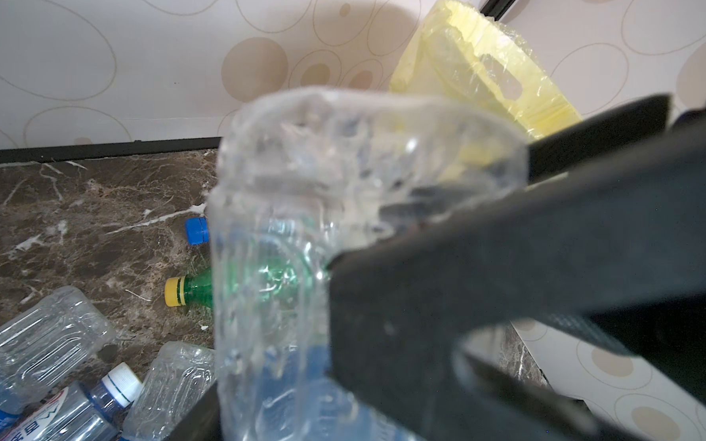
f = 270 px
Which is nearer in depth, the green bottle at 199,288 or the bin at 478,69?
the bin
